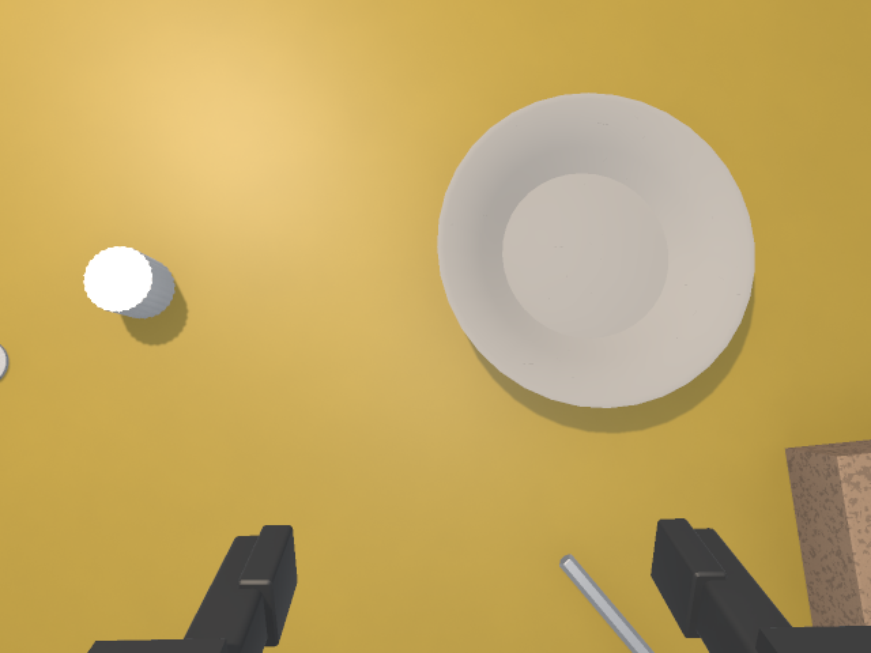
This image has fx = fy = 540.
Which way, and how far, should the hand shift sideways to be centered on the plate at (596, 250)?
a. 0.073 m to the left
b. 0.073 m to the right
b. 0.073 m to the right

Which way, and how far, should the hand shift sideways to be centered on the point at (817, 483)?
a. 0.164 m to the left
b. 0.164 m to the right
b. 0.164 m to the right

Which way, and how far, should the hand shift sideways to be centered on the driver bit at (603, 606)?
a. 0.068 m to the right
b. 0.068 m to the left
a. 0.068 m to the right

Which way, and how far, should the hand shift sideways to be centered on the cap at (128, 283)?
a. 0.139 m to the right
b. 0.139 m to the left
b. 0.139 m to the left

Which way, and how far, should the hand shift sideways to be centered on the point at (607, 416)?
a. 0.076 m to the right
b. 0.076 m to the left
a. 0.076 m to the right

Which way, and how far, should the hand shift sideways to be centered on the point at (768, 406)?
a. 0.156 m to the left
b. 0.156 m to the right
b. 0.156 m to the right

